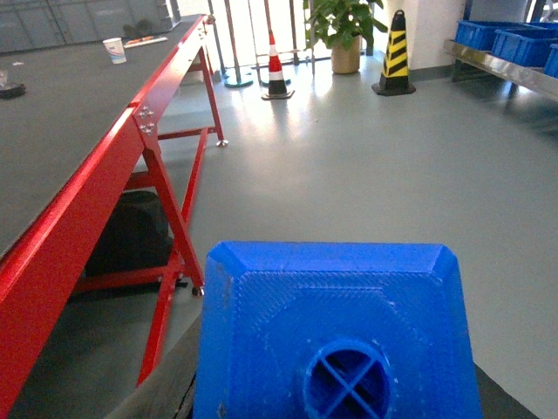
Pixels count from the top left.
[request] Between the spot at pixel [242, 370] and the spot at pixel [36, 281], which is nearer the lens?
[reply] The spot at pixel [242, 370]
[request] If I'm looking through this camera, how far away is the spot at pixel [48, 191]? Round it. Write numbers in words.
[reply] Sixty-one centimetres
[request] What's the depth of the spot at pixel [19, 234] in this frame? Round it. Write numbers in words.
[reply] Fifty-one centimetres
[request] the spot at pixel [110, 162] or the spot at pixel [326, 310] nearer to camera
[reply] The spot at pixel [326, 310]
